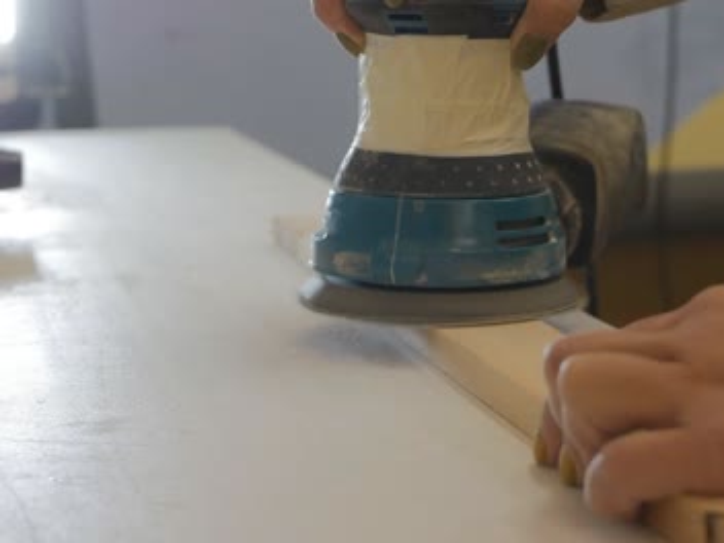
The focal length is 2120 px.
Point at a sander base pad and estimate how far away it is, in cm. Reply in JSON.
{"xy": [439, 303], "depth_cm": 92.8}
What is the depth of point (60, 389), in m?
0.866
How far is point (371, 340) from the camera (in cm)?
95.5
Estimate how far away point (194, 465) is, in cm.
77.0
